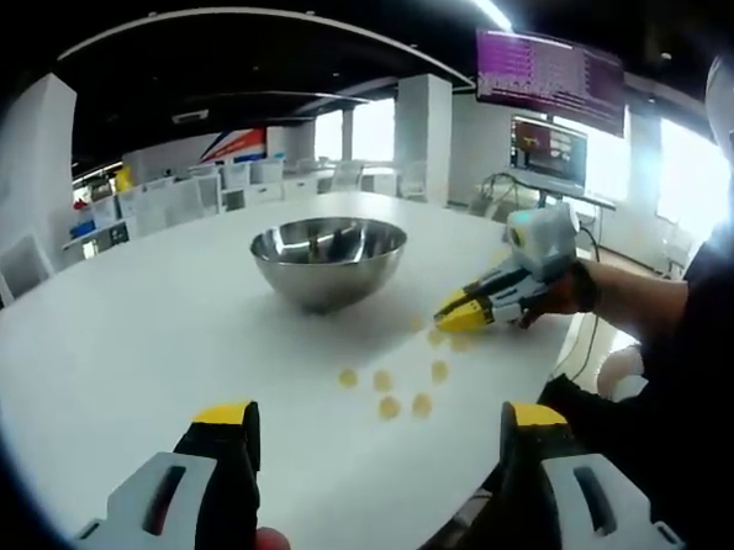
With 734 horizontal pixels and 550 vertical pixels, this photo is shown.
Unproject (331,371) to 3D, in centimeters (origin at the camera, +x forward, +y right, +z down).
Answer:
(23.5, -3.5, 9.2)

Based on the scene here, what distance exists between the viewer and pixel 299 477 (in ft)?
0.446

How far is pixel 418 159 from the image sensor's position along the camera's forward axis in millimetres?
4112

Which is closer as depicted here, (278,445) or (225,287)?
(278,445)

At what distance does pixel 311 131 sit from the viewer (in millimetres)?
6168

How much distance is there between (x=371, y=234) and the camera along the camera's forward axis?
38.8 cm

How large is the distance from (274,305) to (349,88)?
5.813 meters

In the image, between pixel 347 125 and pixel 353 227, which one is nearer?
pixel 353 227

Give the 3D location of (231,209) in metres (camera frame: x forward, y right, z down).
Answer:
(2.220, -1.311, -0.635)

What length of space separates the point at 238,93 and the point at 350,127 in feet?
9.332

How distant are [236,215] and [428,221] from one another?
28.61 inches

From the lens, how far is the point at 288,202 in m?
1.101

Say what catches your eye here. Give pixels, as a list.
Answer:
- stainless steel bowl (328, 262)
- white table (126, 349)

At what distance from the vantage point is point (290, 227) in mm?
374

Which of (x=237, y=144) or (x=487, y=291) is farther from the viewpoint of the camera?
(x=237, y=144)

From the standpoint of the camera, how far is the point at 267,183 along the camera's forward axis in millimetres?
2315

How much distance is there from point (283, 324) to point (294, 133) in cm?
744.0

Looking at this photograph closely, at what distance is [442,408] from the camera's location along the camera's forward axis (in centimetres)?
19.2
